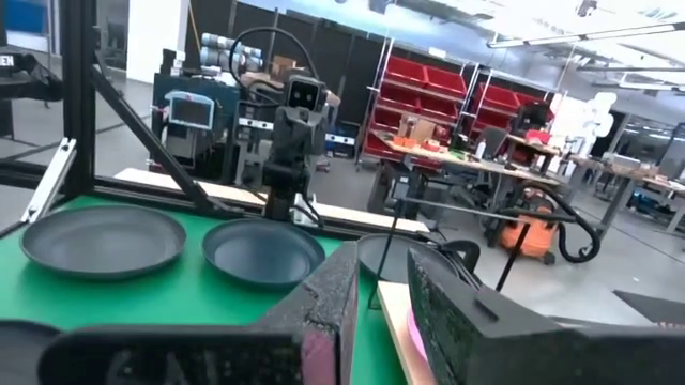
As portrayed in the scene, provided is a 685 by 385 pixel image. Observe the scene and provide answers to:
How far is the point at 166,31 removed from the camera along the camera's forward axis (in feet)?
12.686

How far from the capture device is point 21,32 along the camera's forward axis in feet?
10.967

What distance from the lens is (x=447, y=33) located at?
4.572 m

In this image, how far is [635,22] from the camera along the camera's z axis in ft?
11.789

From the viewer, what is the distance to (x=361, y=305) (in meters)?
0.505

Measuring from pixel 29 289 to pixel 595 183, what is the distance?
19.573 feet

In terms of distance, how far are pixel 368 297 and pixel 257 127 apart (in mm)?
301

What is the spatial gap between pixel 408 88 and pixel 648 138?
3.622 metres

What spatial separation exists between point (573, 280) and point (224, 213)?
3.083 m

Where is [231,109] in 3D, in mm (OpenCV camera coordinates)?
(-805, -608, 2484)

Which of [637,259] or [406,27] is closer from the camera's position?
[637,259]

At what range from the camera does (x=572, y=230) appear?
134.51 inches

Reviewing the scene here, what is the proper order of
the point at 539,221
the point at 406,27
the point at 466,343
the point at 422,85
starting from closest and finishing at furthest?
the point at 466,343
the point at 539,221
the point at 422,85
the point at 406,27

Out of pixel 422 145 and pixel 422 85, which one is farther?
pixel 422 85

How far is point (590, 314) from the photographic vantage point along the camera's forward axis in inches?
92.46

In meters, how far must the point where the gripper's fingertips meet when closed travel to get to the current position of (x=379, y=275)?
0.441

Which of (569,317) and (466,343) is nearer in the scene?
(466,343)

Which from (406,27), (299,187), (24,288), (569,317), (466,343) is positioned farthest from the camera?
(406,27)

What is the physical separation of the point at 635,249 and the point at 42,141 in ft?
19.789

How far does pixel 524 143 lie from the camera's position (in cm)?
347.8

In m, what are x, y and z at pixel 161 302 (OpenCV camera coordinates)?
(-0.219, 0.129, 0.412)

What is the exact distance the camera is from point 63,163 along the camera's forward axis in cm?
55.4

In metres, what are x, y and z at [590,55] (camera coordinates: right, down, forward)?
(3.280, -1.853, 4.565)

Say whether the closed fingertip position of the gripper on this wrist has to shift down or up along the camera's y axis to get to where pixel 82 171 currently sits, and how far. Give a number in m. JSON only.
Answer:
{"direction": "up", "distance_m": 0.058}

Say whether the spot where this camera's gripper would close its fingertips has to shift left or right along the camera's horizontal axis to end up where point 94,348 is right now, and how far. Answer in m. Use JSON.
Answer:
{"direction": "left", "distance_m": 0.037}

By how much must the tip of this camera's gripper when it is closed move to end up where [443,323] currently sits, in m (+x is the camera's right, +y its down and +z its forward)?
(0.011, 0.009, -0.034)

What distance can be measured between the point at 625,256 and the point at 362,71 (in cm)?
345.9
